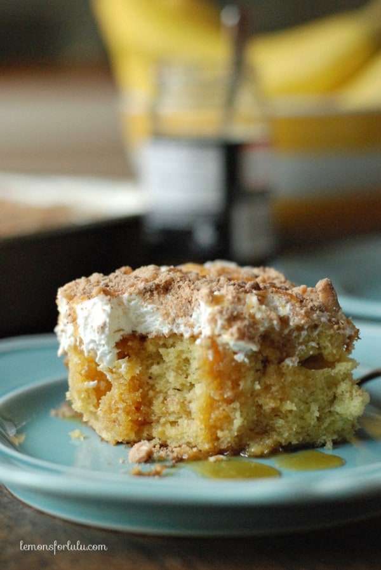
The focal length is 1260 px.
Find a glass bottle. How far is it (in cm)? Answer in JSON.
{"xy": [206, 168], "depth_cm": 66.6}
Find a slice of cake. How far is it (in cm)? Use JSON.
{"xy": [208, 358], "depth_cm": 37.3}
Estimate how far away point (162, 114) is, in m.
0.736
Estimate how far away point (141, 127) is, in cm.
82.1
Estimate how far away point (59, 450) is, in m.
0.380
